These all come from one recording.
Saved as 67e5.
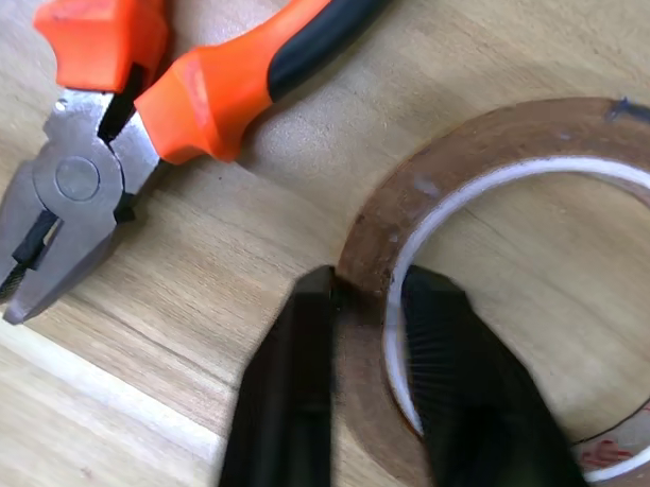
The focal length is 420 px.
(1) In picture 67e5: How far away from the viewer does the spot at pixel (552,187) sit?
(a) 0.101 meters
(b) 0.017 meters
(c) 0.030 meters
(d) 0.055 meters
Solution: a
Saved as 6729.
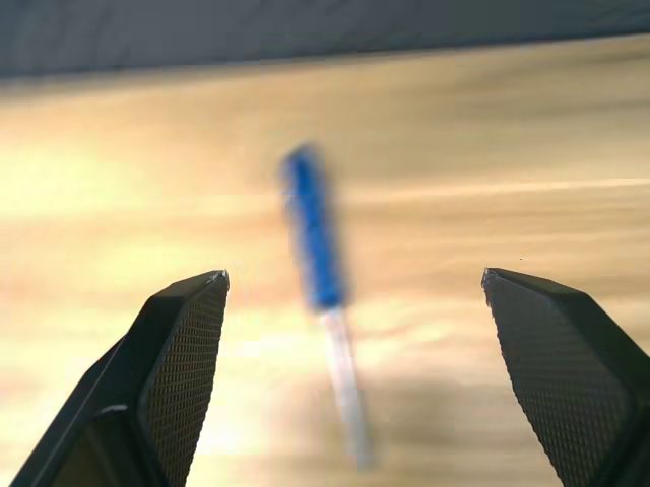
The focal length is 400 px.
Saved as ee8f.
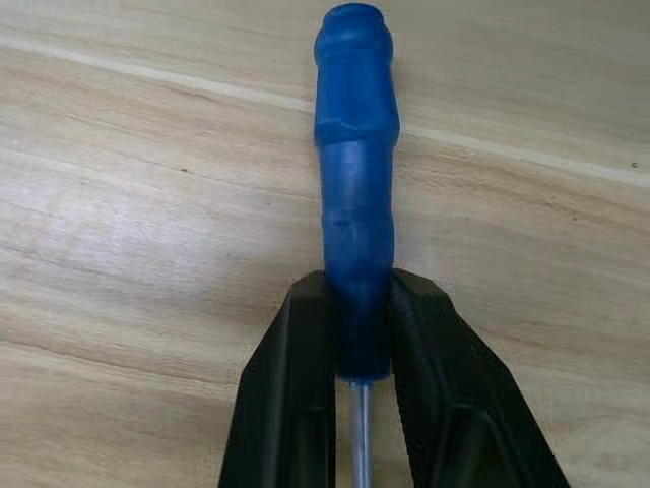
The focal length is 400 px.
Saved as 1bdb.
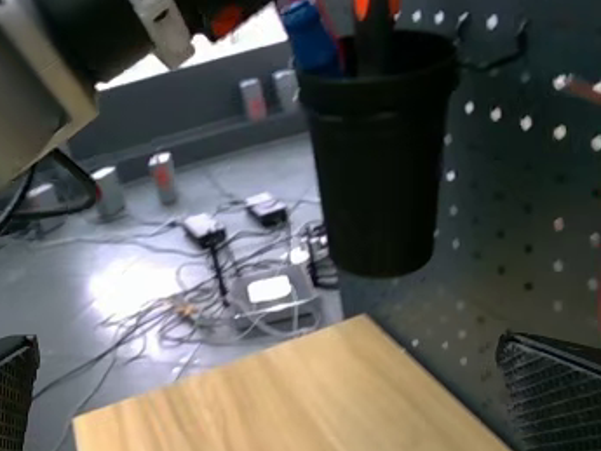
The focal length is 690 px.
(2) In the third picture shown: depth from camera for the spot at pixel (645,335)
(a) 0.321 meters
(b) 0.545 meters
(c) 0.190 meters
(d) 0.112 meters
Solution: d
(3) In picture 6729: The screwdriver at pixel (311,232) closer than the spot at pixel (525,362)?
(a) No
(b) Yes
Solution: a
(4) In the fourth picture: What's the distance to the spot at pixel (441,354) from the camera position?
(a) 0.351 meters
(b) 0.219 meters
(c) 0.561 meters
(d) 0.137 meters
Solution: c
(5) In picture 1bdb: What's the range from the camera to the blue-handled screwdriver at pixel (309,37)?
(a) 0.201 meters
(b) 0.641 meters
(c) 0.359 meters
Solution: c
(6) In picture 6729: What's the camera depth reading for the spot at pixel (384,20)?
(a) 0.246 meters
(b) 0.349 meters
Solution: a
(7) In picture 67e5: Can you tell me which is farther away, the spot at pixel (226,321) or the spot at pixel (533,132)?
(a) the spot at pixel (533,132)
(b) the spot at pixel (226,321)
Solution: b
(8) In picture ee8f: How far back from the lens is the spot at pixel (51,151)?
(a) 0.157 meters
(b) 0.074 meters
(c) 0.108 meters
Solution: c
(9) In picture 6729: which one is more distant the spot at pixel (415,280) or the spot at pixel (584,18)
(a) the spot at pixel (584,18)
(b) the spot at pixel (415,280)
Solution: a
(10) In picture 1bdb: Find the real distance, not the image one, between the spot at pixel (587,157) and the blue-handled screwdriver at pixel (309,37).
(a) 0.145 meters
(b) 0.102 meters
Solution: a
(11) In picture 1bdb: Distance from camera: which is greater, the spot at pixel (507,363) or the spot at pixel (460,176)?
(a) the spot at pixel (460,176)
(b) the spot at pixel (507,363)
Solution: a
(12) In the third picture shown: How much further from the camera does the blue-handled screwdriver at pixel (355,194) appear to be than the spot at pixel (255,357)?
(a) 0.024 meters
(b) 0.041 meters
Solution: a
